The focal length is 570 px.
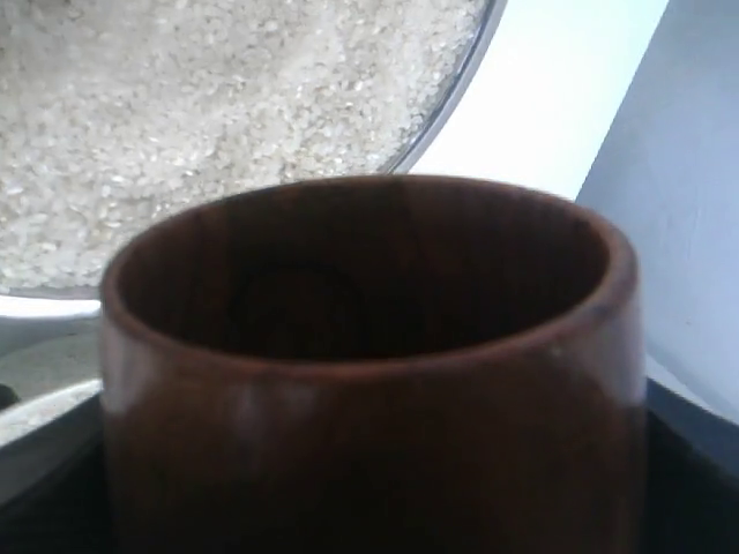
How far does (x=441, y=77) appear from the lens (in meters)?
0.206

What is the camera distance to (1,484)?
2.71 inches

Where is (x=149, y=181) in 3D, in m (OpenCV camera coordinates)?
(-0.063, -0.020, 0.163)

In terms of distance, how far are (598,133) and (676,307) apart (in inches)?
11.29

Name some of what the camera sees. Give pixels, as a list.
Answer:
- wooden cup (370, 381)

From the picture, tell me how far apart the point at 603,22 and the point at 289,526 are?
32.2 centimetres

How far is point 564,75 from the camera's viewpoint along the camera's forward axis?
1.025 ft

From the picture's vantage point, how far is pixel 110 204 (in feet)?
0.521

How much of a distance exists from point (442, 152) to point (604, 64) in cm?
12.6

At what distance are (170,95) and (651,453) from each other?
13.8cm

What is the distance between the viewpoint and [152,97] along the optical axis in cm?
15.1

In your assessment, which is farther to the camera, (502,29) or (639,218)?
(639,218)

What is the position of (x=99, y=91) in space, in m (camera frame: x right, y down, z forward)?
(-0.066, -0.040, 0.141)

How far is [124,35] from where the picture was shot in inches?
5.42

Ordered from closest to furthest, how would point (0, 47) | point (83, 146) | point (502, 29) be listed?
point (0, 47)
point (83, 146)
point (502, 29)

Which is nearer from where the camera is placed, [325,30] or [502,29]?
[325,30]

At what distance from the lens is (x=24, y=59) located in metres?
0.126

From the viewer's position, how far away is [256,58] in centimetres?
16.4
